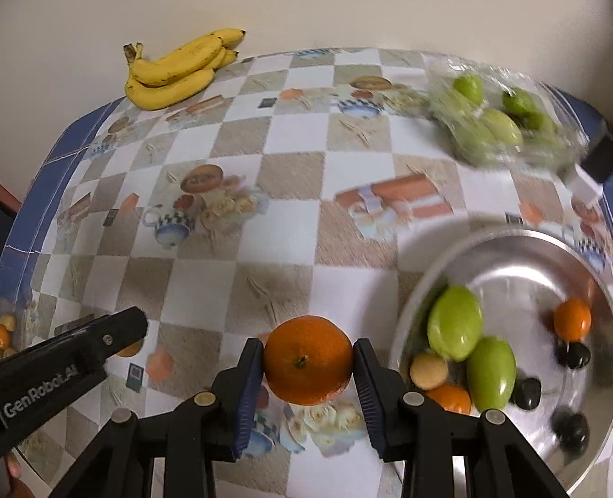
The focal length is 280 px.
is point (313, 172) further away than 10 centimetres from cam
yep

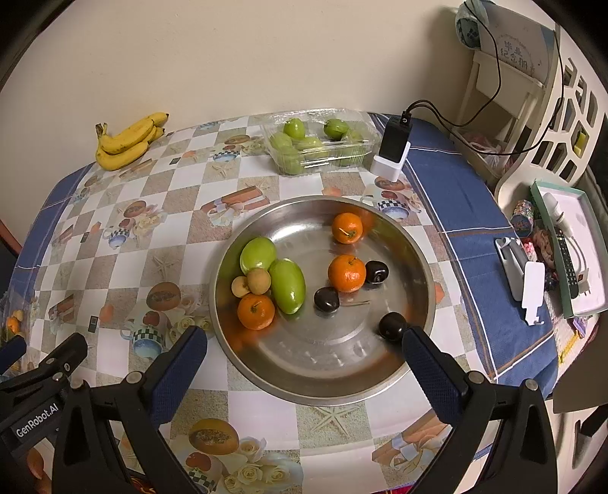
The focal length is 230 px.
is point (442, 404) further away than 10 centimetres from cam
nope

